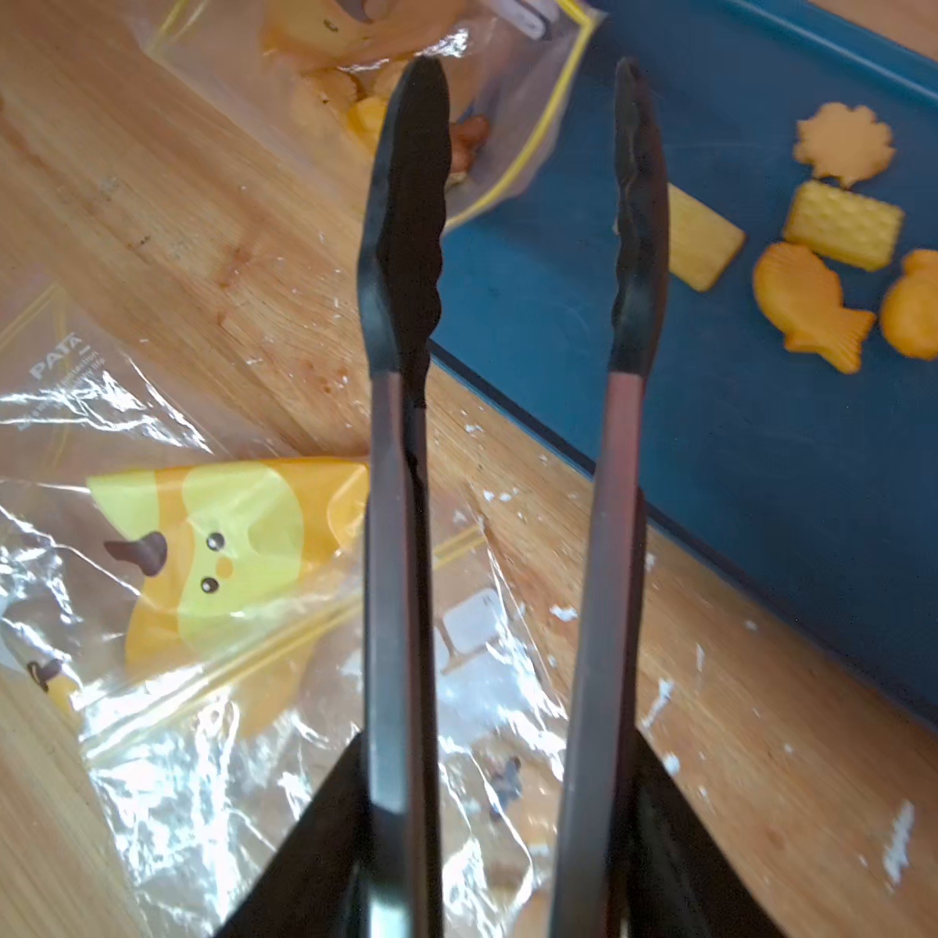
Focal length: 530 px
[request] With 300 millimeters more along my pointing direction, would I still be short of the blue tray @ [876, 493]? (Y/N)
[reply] N
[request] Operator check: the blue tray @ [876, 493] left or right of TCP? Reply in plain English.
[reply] With the gripper as reference, the blue tray @ [876, 493] sits to the right.
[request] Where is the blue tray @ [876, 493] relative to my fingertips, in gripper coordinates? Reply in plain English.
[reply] In the end effector's own frame, reaching the blue tray @ [876, 493] takes a move of 168 millimeters right, 31 millimeters down and 144 millimeters forward.
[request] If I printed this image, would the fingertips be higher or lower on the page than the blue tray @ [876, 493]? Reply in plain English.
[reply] The fingertips are lower in the image.
